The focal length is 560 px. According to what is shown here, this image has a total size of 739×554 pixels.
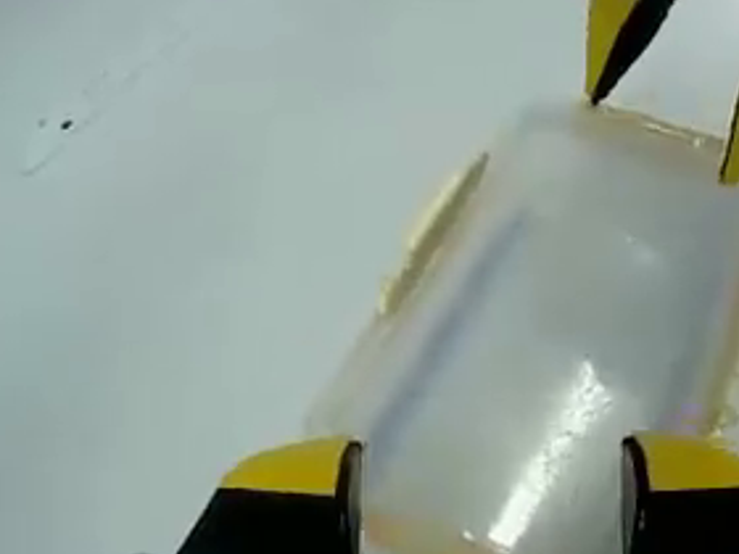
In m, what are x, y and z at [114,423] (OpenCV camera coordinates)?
(-0.128, 0.075, 0.250)

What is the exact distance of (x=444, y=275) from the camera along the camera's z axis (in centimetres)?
26.0

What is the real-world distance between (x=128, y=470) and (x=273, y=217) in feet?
0.502

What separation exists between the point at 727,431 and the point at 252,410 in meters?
0.201

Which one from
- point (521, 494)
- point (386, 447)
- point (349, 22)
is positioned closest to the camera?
point (521, 494)

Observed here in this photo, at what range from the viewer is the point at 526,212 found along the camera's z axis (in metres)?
0.269

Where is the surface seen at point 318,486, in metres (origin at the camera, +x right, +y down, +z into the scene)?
(-0.011, 0.039, 0.099)

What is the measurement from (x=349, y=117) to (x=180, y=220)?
11.9 cm

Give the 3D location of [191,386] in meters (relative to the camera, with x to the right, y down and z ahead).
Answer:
(-0.086, 0.053, 0.254)

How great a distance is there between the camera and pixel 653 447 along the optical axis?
9.6 cm

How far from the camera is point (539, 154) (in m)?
0.287

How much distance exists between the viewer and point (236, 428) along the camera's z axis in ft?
0.783

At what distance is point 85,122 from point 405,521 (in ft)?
1.188

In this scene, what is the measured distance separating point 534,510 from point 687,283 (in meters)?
0.126

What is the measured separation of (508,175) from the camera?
0.930 feet

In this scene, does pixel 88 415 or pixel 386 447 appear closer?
pixel 386 447

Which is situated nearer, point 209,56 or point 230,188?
point 230,188

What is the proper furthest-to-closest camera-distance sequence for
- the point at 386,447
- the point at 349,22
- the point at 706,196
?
1. the point at 349,22
2. the point at 706,196
3. the point at 386,447

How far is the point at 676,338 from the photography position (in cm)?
21.7

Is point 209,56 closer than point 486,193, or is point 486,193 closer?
point 486,193

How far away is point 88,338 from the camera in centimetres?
28.0

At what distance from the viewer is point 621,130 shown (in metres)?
0.284

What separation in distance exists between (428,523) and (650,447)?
12.6cm
